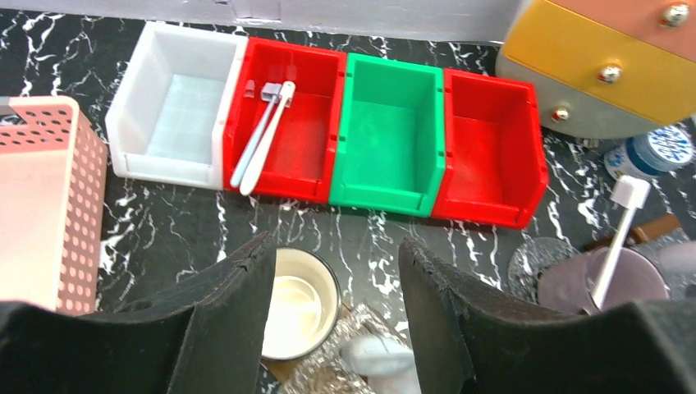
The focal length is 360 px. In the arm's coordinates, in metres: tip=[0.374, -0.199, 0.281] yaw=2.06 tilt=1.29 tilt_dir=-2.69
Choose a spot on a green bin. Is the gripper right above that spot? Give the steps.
Green bin: at (390, 131)
Going straight down, the gripper lands at: (316, 295)
Offset right in the picture: about 0.100 m
Offset up in the picture: about 0.236 m
Picture right, in the arm's axes = (cos(yaw), sin(yaw)) = (cos(2.06), sin(2.06)) = (-0.470, 0.883)
Picture up, in the arm's axes = (-sin(yaw), cos(yaw)) = (-0.883, -0.470)
Move = offset right * picture right + offset up * picture up = 0.100 * (-0.470, 0.883) + 0.236 * (-0.883, -0.470) = (-0.255, -0.023) m
Goal = tip + move = (0.374, -0.199) + (-0.255, -0.023) = (0.119, -0.222) m
Length of the move = sqrt((-0.255)^2 + (-0.023)^2) = 0.256 m
Lined up (within 0.02 m)? 0.256 >= 0.02, so no
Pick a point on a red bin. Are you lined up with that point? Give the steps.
Red bin: at (283, 123)
Going straight down, the gripper lands at: (316, 295)
Offset right in the picture: about -0.044 m
Offset up in the picture: about 0.238 m
Picture right, in the arm's axes = (cos(yaw), sin(yaw)) = (cos(2.06), sin(2.06)) = (-0.470, 0.883)
Picture up, in the arm's axes = (-sin(yaw), cos(yaw)) = (-0.883, -0.470)
Move = offset right * picture right + offset up * picture up = -0.044 * (-0.470, 0.883) + 0.238 * (-0.883, -0.470) = (-0.189, -0.151) m
Goal = tip + move = (0.374, -0.199) + (-0.189, -0.151) = (0.185, -0.350) m
Length of the move = sqrt((-0.189)^2 + (-0.151)^2) = 0.242 m
Lined up (within 0.02 m)? 0.242 >= 0.02, so no
